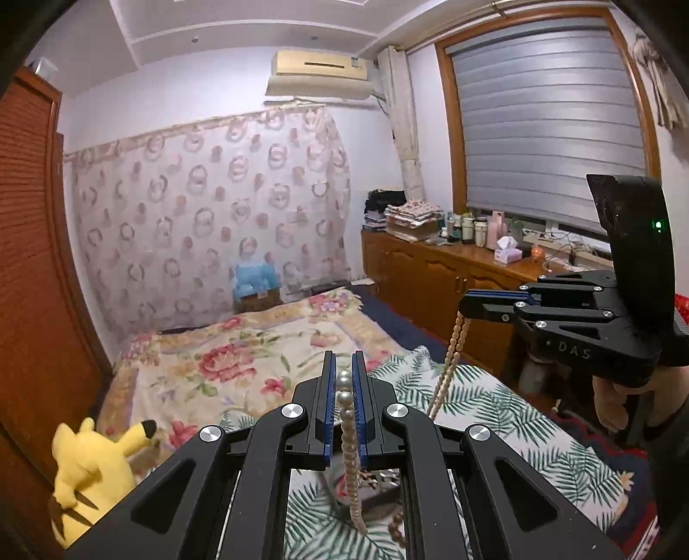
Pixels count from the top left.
point x=243, y=101 distance to camera: 1.5 m
camera range gap point x=260, y=280 over point x=482, y=309: 1.8 m
depth of point x=365, y=309: 1.4 m
farther object (point x=200, y=390 | point x=264, y=206): Point x=264, y=206
